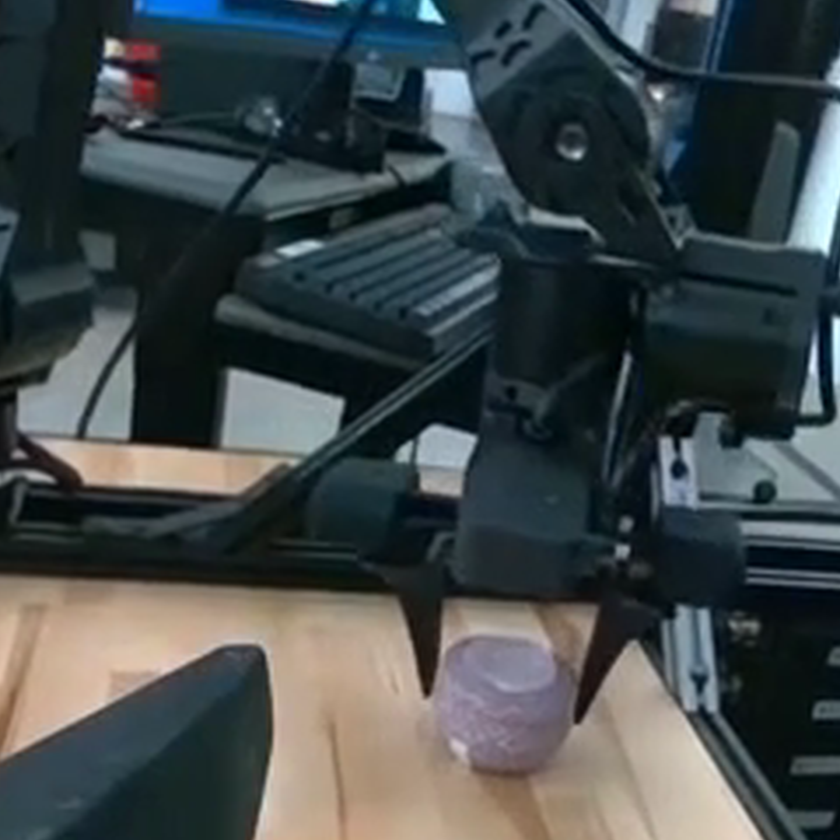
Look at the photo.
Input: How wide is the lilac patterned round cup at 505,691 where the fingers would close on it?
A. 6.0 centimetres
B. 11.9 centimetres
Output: A. 6.0 centimetres
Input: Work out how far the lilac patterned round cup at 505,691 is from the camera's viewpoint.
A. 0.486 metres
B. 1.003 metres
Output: A. 0.486 metres
